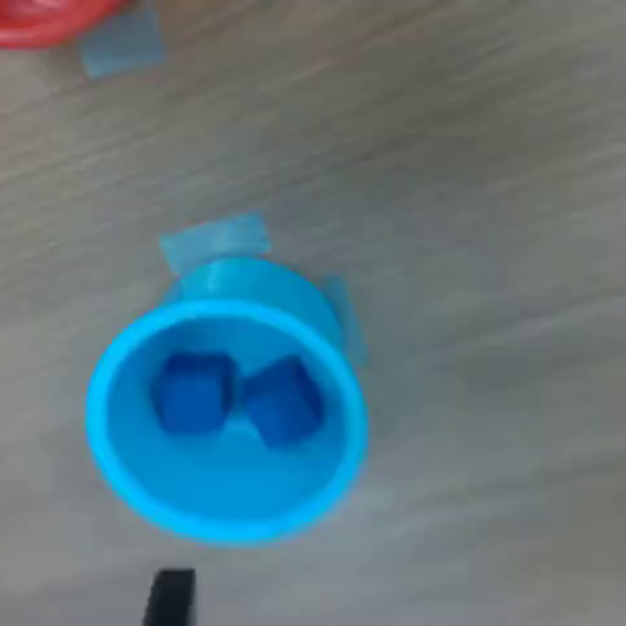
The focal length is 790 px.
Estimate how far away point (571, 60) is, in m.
0.284
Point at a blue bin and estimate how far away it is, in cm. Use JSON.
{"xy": [219, 488], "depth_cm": 32.4}
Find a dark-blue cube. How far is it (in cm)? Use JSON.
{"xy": [282, 398], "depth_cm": 32.2}
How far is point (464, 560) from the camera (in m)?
0.384
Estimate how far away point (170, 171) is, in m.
0.315
